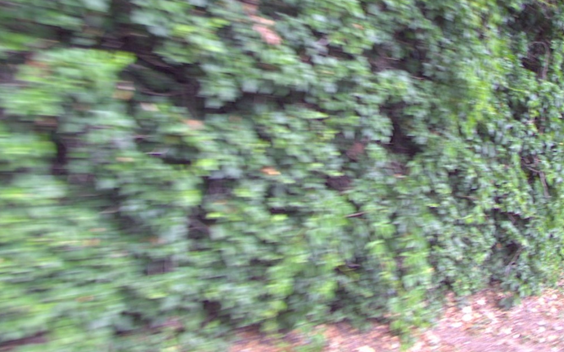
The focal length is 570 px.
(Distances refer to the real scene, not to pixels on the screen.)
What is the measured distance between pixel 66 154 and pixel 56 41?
0.50 metres

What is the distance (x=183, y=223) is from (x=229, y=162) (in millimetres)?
436

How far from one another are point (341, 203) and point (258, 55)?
49.4 inches

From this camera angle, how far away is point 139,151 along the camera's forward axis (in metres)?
2.95

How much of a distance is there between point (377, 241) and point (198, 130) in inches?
67.8

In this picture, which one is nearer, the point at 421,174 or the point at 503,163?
the point at 421,174

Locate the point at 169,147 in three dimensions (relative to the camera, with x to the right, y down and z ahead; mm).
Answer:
(-577, -138, 2929)

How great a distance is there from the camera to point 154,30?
2603 mm

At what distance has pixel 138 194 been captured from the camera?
2.72 m

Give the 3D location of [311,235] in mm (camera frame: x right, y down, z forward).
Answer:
(178, 342, 3365)

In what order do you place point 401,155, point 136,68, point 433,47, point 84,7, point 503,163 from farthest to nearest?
point 503,163 > point 401,155 > point 433,47 > point 136,68 > point 84,7

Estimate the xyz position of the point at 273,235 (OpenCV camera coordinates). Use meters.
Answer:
(-0.05, 0.34, 3.34)

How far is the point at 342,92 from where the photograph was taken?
11.5 feet

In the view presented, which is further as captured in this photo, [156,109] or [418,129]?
[418,129]

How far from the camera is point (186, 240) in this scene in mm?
3111

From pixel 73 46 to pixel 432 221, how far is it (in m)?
2.78

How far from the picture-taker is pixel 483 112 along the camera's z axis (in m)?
4.92

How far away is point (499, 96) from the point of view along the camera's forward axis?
5124 millimetres

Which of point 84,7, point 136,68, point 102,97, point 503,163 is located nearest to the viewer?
point 84,7

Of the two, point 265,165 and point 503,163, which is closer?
point 265,165

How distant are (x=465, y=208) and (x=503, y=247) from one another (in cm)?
122

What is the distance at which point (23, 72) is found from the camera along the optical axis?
7.68 feet

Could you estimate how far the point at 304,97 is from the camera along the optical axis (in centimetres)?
343
